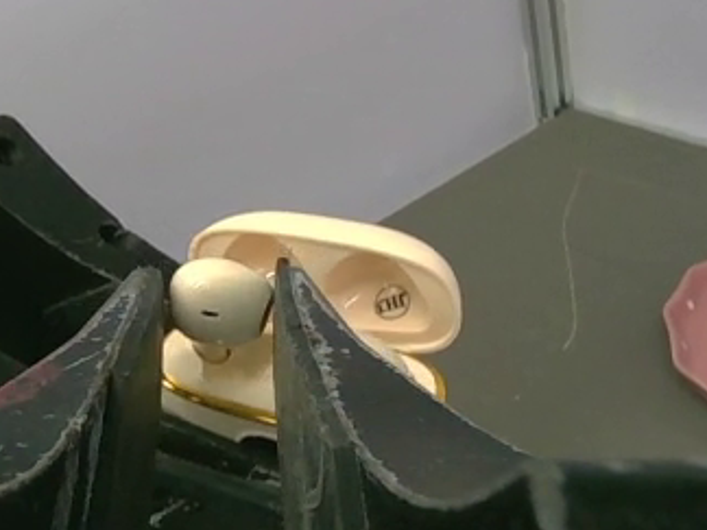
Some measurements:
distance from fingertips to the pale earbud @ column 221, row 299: 0.7cm.
